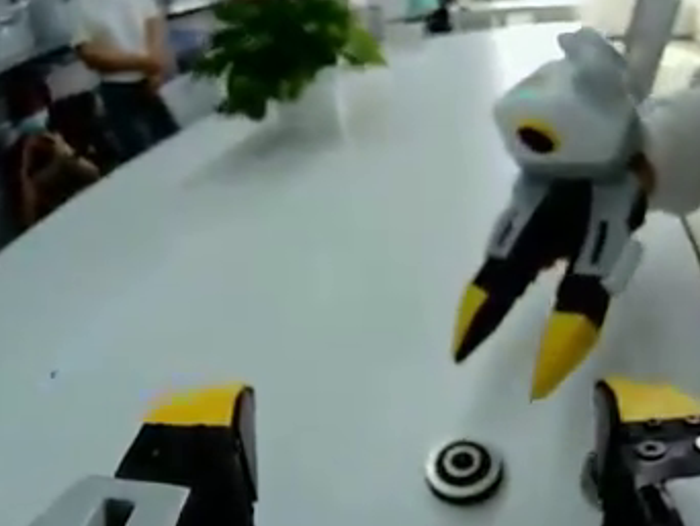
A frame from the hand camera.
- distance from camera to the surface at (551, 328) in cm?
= 20.8
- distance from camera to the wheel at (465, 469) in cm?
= 21.3
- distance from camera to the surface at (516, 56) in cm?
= 105.5
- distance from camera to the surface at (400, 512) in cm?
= 21.9
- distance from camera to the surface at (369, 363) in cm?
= 32.4
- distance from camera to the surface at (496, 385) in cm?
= 27.3
